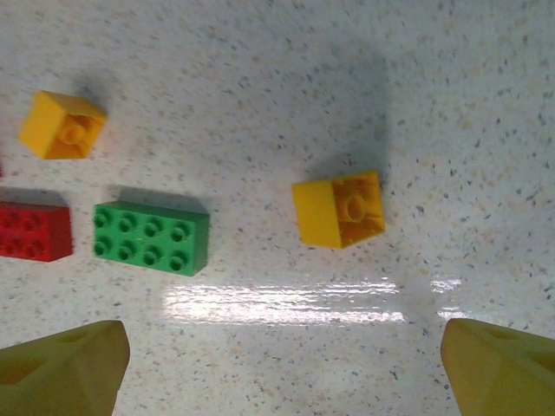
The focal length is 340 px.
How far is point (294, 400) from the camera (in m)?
0.203
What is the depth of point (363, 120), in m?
0.169
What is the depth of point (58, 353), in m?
0.071
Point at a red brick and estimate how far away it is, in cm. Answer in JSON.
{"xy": [30, 232], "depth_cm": 20.6}
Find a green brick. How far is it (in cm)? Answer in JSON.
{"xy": [152, 239], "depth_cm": 18.7}
